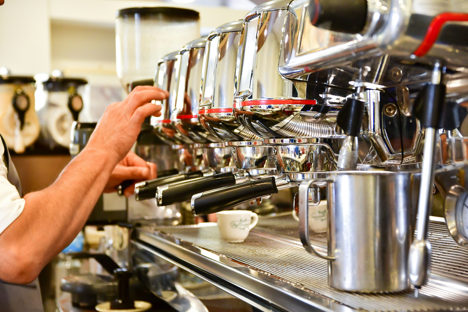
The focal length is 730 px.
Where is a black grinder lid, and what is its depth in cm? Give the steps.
Pixel: (160, 12)
Endpoints: (117, 11), (199, 13)
Apparent span = sqrt((199 - 117)^2 + (13 - 11)^2) = 82 px
Physical span: about 18.2 cm
Distance from the camera = focal length * physical span / apparent span = 730 * 18.2 / 82 = 162.0 cm
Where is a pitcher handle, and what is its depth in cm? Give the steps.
Pixel: (305, 216)
Endpoints: (307, 180), (309, 252)
Apparent span = sqrt((309 - 307)^2 + (252 - 180)^2) = 72 px
Physical span: about 7.9 cm
Distance from the camera = focal length * physical span / apparent span = 730 * 7.9 / 72 = 80.1 cm
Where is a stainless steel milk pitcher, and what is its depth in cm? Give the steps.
Pixel: (364, 228)
Endpoints: (356, 171), (374, 291)
Apparent span = sqrt((374 - 356)^2 + (291 - 171)^2) = 121 px
Physical span: about 13.0 cm
Distance from the camera = focal length * physical span / apparent span = 730 * 13.0 / 121 = 78.4 cm
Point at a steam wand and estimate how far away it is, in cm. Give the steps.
Pixel: (432, 124)
Endpoints: (415, 296), (436, 61)
Apparent span = sqrt((436 - 415)^2 + (296 - 61)^2) = 236 px
Physical span: about 23.6 cm
Distance from the camera = focal length * physical span / apparent span = 730 * 23.6 / 236 = 73.0 cm
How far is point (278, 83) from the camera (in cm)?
88.2
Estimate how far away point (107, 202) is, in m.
1.496
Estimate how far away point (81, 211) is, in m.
1.073
